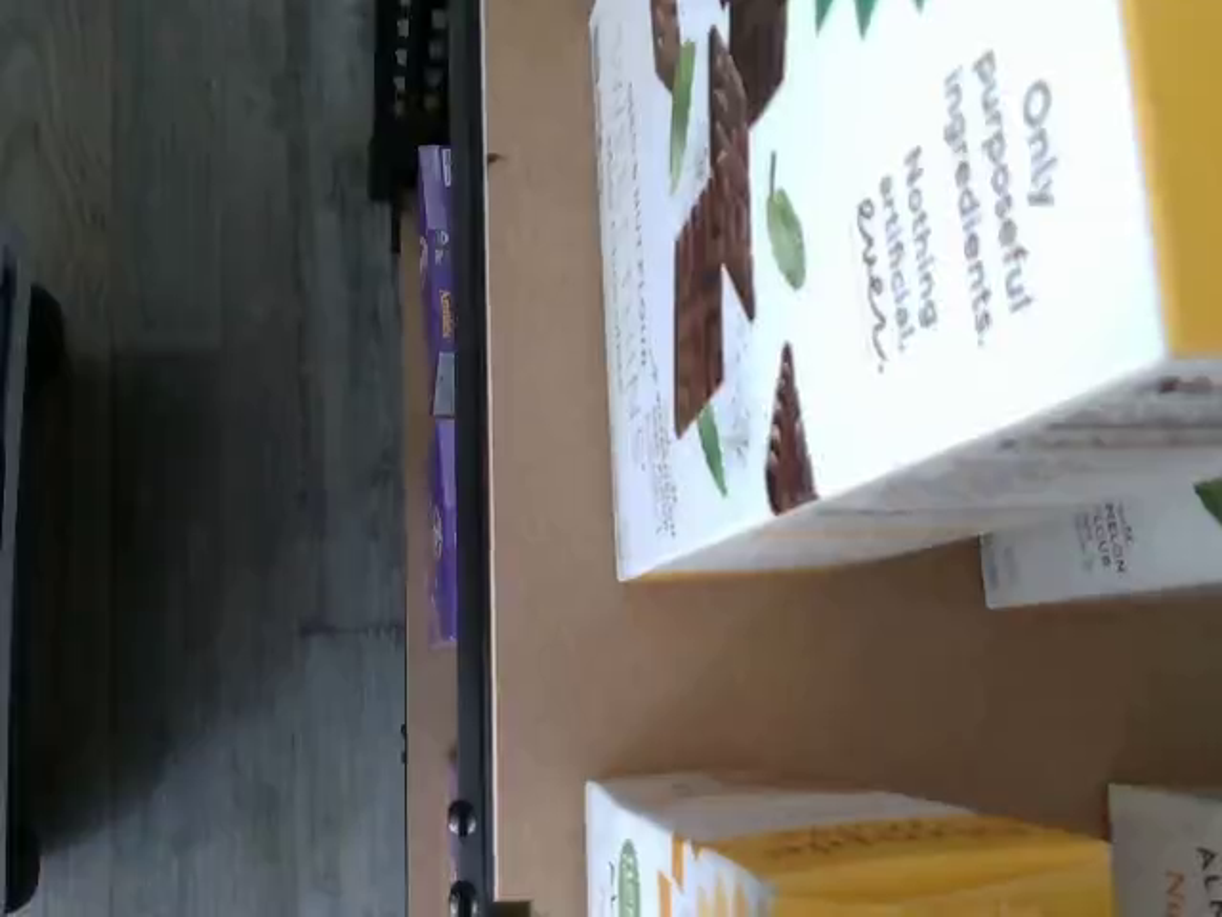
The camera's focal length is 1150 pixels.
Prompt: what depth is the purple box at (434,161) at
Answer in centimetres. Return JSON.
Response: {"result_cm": 76.4}

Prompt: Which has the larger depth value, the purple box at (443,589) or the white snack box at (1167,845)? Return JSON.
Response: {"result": "purple box"}

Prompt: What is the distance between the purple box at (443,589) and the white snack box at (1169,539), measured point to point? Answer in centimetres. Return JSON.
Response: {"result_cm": 57.2}

